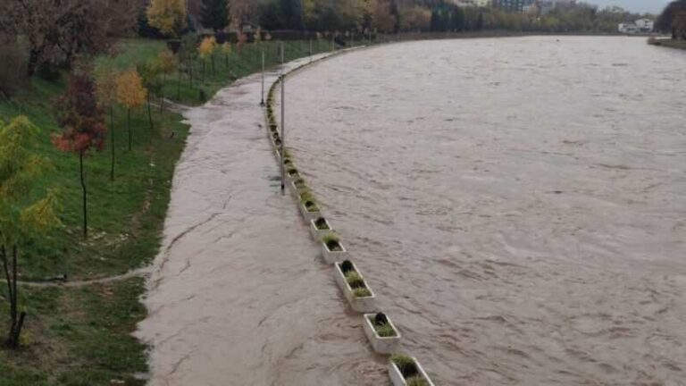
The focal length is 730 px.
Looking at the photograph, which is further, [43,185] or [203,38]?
[203,38]

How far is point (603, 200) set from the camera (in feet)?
91.7

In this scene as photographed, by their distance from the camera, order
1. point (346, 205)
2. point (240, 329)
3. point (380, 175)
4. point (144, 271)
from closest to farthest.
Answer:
point (240, 329), point (144, 271), point (346, 205), point (380, 175)

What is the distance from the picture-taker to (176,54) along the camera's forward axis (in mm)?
62656

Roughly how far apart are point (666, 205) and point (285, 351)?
717 inches

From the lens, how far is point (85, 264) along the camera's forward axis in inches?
734

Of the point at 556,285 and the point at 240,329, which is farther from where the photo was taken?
the point at 556,285

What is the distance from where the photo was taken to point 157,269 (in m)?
19.5

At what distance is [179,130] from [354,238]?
20031mm

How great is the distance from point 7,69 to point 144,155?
275 inches

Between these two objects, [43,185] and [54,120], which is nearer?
[43,185]

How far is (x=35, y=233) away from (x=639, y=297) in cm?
1477

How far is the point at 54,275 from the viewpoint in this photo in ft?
56.9

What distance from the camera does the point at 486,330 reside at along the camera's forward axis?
667 inches

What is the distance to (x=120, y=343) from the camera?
14.8 meters

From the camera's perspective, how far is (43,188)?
72.1 feet

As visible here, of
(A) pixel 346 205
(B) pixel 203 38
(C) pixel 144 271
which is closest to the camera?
(C) pixel 144 271

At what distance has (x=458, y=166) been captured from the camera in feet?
110

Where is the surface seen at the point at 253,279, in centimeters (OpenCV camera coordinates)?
(-238, 229, 1934)

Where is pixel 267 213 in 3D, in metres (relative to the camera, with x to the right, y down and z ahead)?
(-2.64, 0.70, 25.47)

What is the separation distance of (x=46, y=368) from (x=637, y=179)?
84.8 ft

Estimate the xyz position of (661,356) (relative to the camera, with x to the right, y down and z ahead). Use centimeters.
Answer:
(698, 359, 1599)

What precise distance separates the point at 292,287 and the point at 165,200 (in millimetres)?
9282
